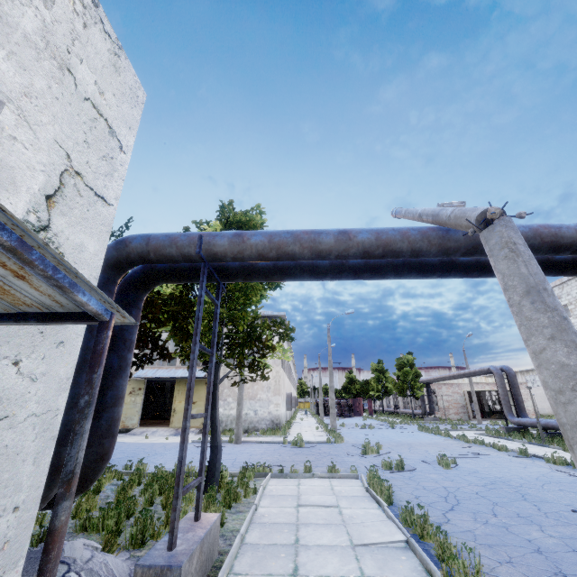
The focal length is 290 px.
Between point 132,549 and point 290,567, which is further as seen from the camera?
point 132,549

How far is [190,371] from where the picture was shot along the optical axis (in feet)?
14.9

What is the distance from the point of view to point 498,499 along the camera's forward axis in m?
7.69

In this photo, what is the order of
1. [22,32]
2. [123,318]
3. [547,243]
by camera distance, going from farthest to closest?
[547,243] > [22,32] > [123,318]

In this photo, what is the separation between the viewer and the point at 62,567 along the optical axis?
12.2 feet

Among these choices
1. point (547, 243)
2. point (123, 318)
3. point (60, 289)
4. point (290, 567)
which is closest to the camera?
point (60, 289)

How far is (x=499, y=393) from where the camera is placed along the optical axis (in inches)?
921

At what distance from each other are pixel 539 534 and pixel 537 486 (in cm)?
440

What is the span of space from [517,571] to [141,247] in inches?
314

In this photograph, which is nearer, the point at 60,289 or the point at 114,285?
the point at 60,289

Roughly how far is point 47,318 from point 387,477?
36.9ft

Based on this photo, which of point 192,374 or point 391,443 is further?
point 391,443

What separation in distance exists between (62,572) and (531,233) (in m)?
8.41

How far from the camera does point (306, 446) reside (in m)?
16.7

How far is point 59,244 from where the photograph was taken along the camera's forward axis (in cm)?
354

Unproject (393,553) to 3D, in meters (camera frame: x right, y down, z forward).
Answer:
(1.79, 4.52, 4.93)

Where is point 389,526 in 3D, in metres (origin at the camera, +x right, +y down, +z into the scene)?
(2.02, 4.77, 5.80)

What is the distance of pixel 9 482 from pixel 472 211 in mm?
6255

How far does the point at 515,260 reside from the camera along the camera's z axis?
10.7 feet

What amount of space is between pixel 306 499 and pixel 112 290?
22.9 feet

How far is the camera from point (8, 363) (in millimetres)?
2908

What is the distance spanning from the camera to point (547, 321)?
9.36ft

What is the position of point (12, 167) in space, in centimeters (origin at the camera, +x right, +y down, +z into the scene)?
(-285, -125, 298)
